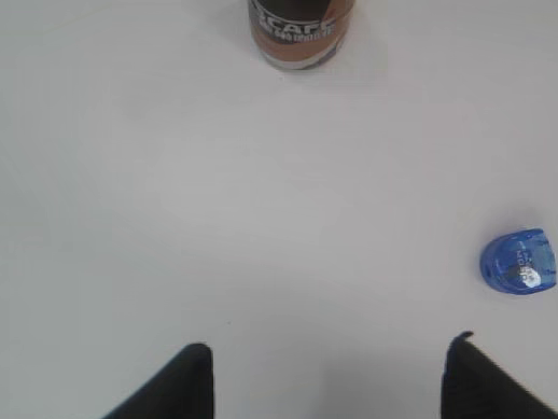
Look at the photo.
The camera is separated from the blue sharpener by 305 millimeters.
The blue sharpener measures 42 millimeters across.
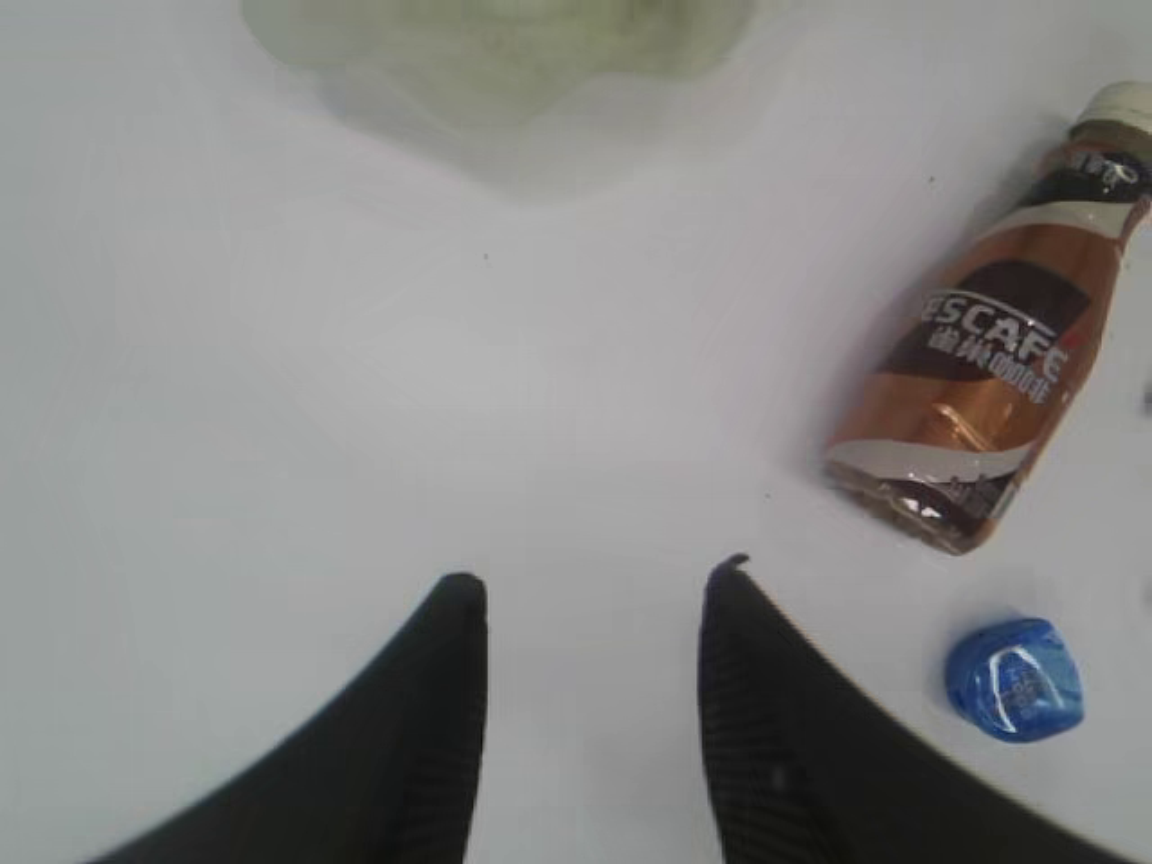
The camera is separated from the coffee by 267 millimeters.
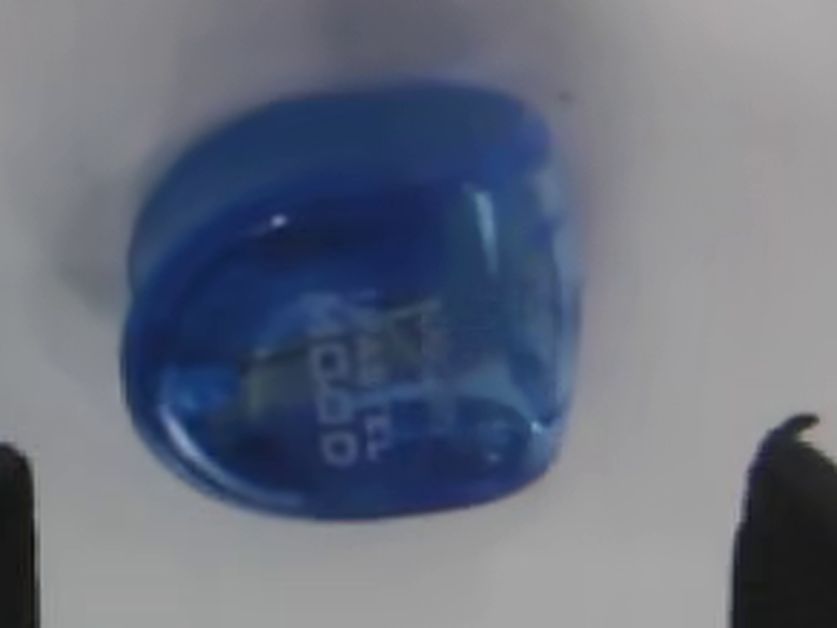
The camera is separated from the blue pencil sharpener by 114 millimeters.
